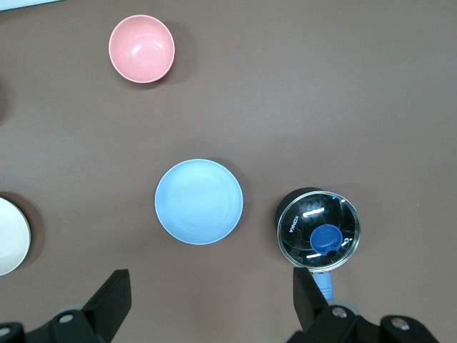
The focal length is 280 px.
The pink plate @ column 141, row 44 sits 59.1 cm from the camera.
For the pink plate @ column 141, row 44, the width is 13.4 cm.
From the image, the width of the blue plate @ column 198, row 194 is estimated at 19.8 cm.
